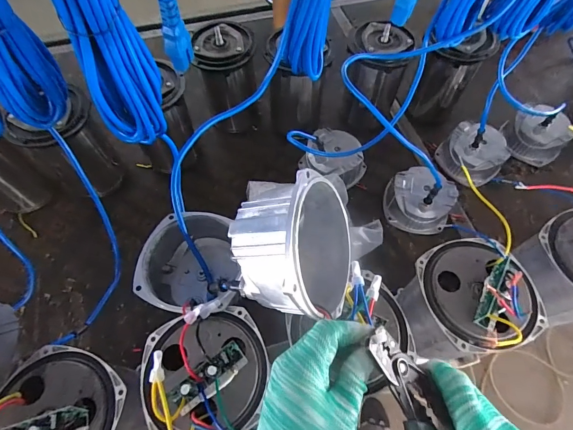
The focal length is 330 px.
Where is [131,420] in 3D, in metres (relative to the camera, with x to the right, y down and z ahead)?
(-0.177, 0.235, 0.382)

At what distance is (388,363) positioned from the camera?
10.58 inches

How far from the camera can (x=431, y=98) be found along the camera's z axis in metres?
0.81

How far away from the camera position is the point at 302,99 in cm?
74.4

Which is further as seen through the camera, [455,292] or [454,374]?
[455,292]

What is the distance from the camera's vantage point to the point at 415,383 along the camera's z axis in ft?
0.93

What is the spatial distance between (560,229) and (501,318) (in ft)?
0.55

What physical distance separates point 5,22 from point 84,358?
353 millimetres

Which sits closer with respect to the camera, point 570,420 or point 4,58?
point 4,58

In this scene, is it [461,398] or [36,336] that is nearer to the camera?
[461,398]

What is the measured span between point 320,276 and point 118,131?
0.31m

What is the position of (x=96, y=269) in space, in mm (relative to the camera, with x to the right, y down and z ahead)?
(-381, 110, 670)

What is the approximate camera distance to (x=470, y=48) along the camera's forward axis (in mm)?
662

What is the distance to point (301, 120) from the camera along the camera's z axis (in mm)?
795

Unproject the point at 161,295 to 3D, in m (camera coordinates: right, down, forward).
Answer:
(-0.173, 0.112, 0.462)

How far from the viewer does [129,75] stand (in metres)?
0.37

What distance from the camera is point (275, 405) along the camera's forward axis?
248mm

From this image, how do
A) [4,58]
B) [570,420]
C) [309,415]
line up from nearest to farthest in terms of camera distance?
[309,415]
[4,58]
[570,420]

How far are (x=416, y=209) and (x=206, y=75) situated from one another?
50.6 cm

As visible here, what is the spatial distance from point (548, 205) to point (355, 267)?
61.6cm

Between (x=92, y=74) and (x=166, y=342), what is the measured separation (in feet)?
0.99

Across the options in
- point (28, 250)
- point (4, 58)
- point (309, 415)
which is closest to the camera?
point (309, 415)

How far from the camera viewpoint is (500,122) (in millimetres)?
791
